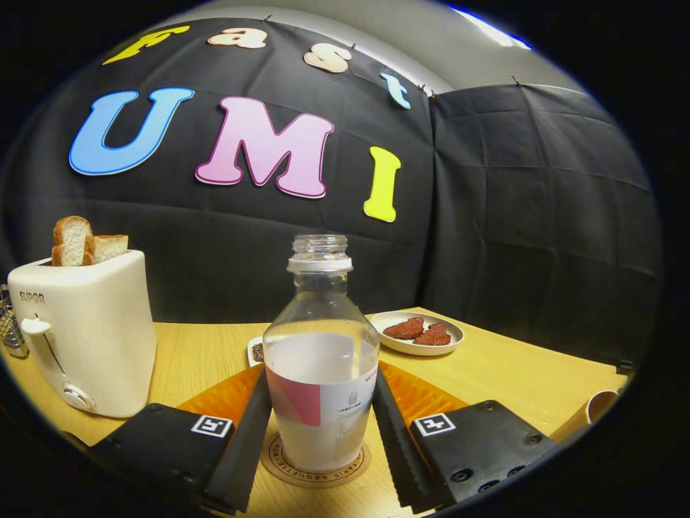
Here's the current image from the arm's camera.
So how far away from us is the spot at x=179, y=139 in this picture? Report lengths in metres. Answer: 0.350 metres
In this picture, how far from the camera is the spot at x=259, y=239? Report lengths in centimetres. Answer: 51.1 centimetres
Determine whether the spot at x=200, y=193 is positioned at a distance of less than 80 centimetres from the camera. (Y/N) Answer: Y
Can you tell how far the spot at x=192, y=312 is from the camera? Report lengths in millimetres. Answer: 417 millimetres
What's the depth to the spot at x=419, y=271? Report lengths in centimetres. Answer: 100.0 centimetres
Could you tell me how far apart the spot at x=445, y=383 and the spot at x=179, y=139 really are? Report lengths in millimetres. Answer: 717 millimetres
